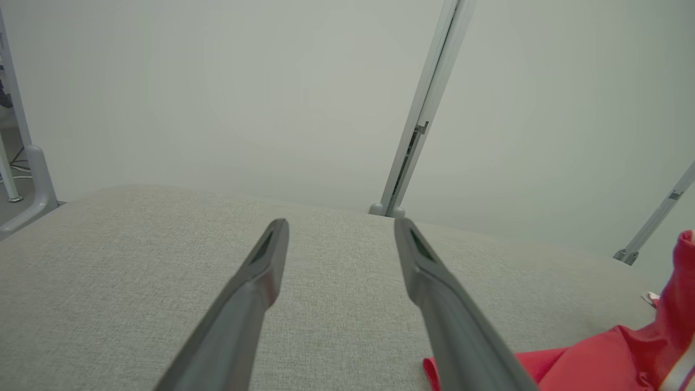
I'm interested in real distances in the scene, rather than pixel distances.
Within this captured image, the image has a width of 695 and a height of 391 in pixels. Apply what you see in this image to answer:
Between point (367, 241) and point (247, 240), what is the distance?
0.15 meters

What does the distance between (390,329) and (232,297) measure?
0.20m

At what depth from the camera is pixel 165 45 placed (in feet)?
1.82

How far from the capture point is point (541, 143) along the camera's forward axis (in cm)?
70.0

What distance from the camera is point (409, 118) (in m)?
0.65

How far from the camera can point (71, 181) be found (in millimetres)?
704

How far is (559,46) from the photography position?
0.58 m

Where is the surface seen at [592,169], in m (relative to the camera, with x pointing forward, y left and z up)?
(0.736, -0.704, 0.058)

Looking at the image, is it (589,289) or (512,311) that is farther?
(589,289)

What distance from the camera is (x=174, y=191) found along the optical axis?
1.321 ft

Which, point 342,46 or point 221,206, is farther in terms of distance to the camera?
point 342,46

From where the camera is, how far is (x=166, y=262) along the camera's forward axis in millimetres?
260

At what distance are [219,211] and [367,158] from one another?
421 millimetres

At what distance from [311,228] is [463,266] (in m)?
0.21

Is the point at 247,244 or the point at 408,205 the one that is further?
the point at 408,205

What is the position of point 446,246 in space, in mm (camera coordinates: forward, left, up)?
(394, -149, -84)

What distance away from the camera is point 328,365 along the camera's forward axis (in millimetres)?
197
